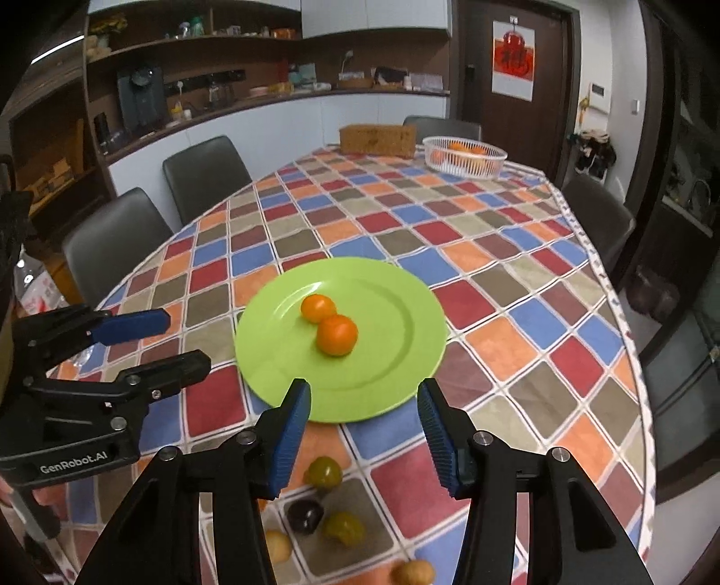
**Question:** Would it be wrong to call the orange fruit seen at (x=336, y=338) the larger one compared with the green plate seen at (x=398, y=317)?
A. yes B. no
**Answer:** A. yes

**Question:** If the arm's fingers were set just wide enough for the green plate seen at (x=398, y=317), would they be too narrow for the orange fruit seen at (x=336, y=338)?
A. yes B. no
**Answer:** B. no

